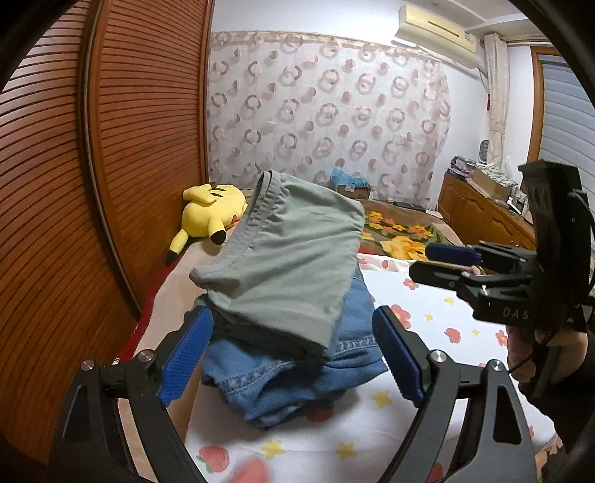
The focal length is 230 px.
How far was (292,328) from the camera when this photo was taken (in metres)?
0.144

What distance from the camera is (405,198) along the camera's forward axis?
190.8 centimetres

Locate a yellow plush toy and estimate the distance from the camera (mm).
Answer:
(212, 212), 850 mm

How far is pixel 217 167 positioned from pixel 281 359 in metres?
2.080

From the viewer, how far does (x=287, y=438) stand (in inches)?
6.79

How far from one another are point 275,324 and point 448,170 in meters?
2.310

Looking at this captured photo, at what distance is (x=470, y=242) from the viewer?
144.6 cm

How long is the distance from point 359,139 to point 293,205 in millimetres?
1790

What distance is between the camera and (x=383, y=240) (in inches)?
40.39

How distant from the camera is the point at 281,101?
1.581 meters

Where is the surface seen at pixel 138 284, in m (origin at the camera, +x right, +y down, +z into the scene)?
(-0.502, 0.109, 0.628)

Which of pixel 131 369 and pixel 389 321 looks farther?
pixel 389 321

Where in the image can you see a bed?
(366, 427)

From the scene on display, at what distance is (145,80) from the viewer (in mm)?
456

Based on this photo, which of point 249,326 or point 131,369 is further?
point 249,326

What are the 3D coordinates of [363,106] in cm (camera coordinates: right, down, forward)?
(57.6, -117.3, 155.0)

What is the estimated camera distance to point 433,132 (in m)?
1.547

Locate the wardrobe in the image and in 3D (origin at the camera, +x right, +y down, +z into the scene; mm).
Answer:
[112, 156], at (-473, -248, 431)

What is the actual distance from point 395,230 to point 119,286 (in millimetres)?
1222

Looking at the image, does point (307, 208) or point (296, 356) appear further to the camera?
point (307, 208)
